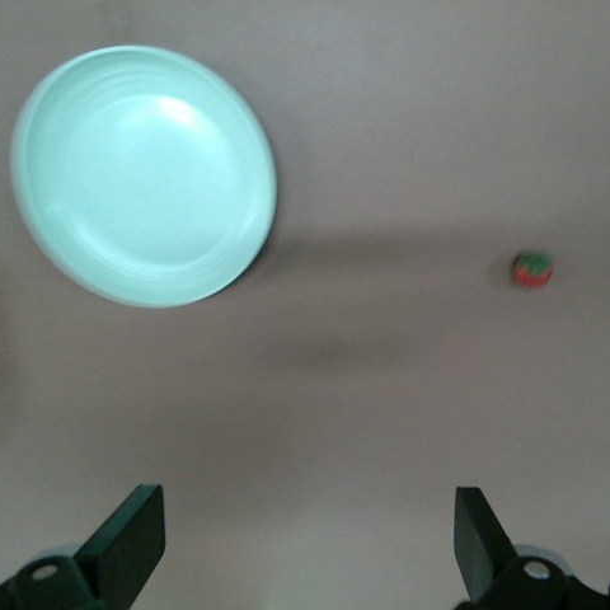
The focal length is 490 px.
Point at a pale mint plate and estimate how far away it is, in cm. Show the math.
Pixel: (144, 174)
Edges: (143, 47), (143, 305)
Size in the image = 305 - 47 = 258 px
Physical size ≈ 19.9 cm
Depth = focal length * physical size / size in the image = 490 * 19.9 / 258 = 37.8 cm
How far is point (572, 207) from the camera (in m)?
0.428
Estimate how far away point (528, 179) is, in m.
0.419
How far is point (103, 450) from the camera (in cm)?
48.9
